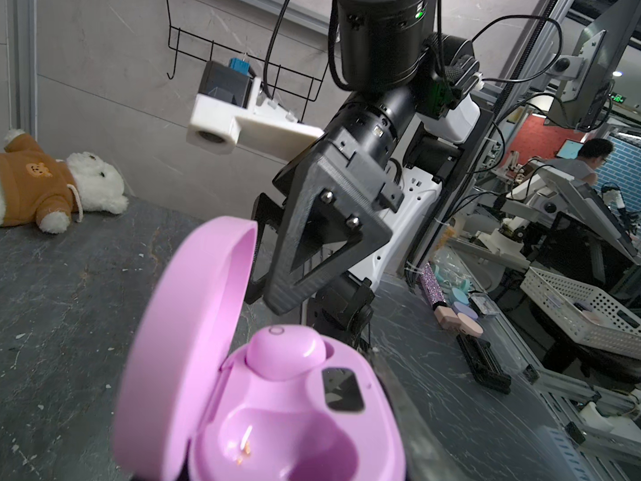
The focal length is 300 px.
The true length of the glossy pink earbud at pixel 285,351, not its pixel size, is 2.1 centimetres.
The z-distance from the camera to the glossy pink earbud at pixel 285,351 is 7.6 centimetres.
